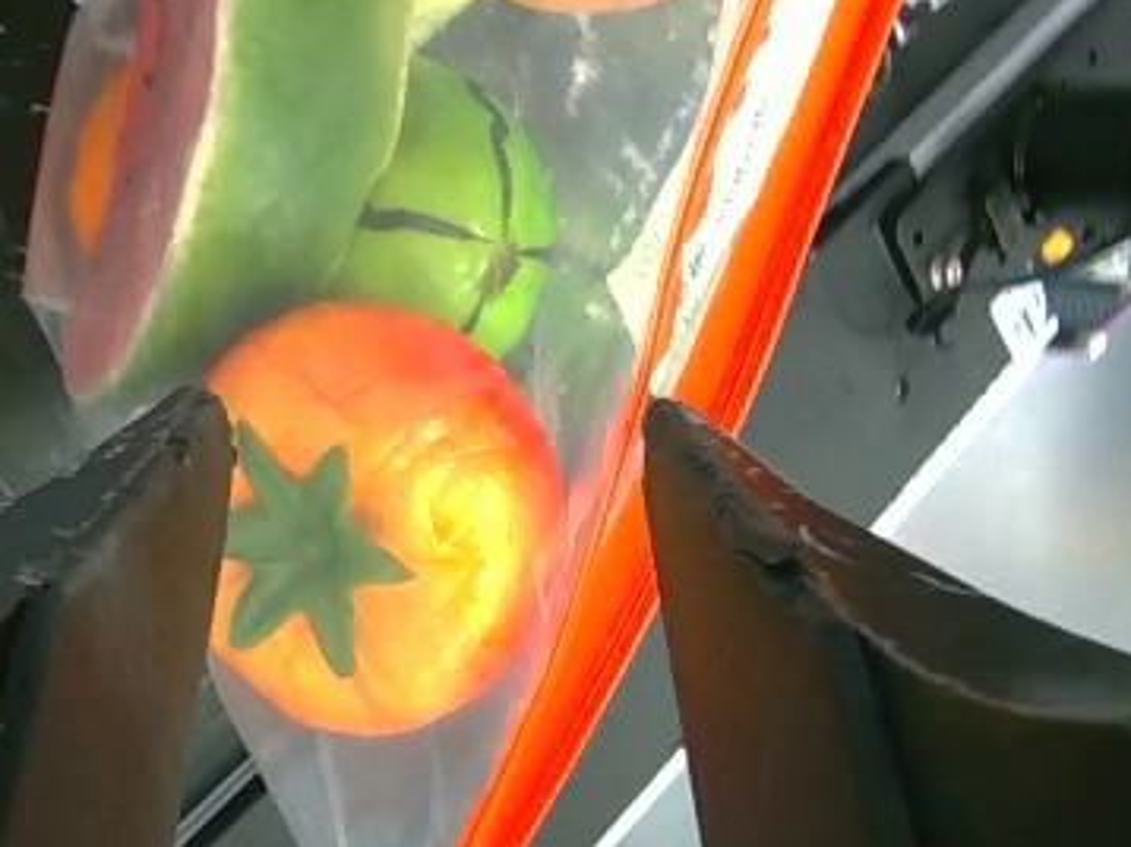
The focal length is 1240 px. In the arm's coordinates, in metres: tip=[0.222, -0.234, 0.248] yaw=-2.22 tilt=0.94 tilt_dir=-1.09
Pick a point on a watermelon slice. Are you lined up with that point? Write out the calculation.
Watermelon slice: at (213, 162)
Going straight down, the gripper lands at: (192, 332)
Error right in the image ≈ 0.001 m
Error up in the image ≈ 0.032 m
Image right, in the arm's axes = (cos(yaw), sin(yaw)) = (cos(-2.22), sin(-2.22)) = (-0.605, -0.797)
Image up, in the arm's axes = (-sin(yaw), cos(yaw)) = (0.797, -0.605)
Move = error right * image right + error up * image up = 0.001 * (-0.605, -0.797) + 0.032 * (0.797, -0.605) = (0.025, -0.020) m
Target = tip + move = (0.222, -0.234) + (0.025, -0.020) = (0.247, -0.254) m
Distance to move = sqrt(0.025^2 + (-0.020)^2) = 0.032 m
Lined up (within 0.02 m)? 0.032 >= 0.02, so no
